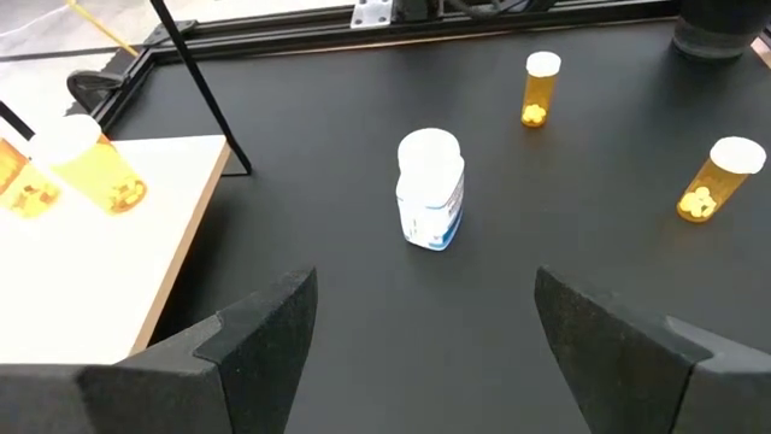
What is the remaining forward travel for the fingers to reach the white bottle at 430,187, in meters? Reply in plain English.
Ignoring sideways offset, the white bottle at 430,187 is ahead of the fingertips along the gripper's pointing direction by 0.150 meters.

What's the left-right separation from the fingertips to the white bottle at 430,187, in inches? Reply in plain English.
Taken left-right from the claw, the white bottle at 430,187 is located 0.6 inches right.

